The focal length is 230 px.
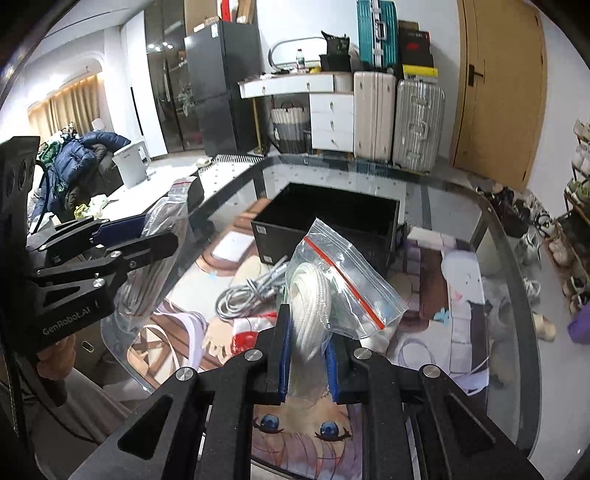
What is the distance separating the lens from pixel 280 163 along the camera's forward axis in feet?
2.183

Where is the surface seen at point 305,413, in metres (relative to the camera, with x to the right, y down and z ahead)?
(0.000, 0.146, 0.174)

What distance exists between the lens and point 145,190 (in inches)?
32.20

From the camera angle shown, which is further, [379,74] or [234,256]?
[379,74]

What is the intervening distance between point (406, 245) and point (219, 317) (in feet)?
0.946

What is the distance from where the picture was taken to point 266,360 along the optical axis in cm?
7.8

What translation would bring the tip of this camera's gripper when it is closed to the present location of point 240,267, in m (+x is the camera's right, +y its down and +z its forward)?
(-0.094, -0.020, 0.184)

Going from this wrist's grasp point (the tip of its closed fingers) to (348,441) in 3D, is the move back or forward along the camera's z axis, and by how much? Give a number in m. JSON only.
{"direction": "forward", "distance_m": 0.021}

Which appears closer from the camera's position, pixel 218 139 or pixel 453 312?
pixel 453 312

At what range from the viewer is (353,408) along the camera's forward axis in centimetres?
17.4

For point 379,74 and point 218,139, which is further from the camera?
point 218,139

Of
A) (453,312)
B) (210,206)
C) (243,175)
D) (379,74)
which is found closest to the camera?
(453,312)

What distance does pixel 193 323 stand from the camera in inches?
9.78

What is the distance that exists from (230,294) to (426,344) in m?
0.246

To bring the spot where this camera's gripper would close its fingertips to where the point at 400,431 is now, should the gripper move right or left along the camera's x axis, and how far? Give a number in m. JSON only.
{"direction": "right", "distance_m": 0.024}

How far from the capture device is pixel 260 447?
148 millimetres

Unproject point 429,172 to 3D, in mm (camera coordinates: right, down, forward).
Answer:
(943, -633, 1451)

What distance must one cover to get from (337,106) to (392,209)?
5.034 ft

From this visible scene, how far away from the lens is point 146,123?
6.933 ft

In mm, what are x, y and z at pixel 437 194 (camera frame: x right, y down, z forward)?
(339, -158, 495)

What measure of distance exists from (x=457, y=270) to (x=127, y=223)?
40.5cm

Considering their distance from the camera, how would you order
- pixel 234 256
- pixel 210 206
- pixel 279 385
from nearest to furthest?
1. pixel 279 385
2. pixel 234 256
3. pixel 210 206

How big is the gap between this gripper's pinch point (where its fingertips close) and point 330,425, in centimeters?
12.5

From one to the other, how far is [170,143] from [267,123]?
1.397m

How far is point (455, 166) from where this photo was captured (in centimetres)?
168.5

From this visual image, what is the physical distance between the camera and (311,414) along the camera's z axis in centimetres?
17.3

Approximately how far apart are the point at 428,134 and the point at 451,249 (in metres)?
1.377
